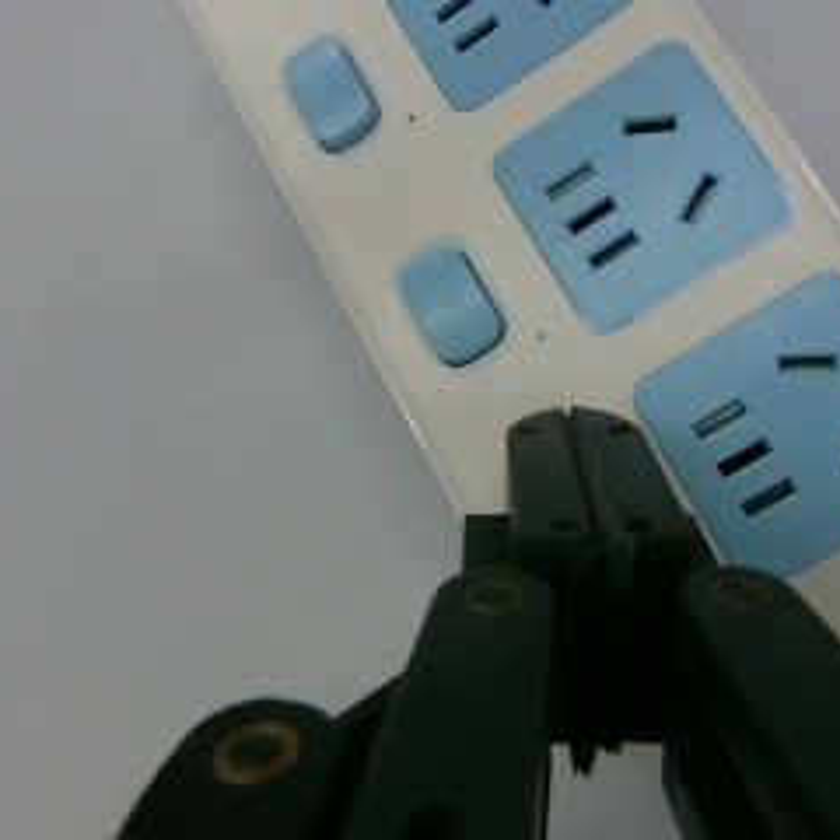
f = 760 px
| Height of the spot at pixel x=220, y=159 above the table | 0.0 inches |
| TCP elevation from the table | 1.2 inches |
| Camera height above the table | 5.6 inches |
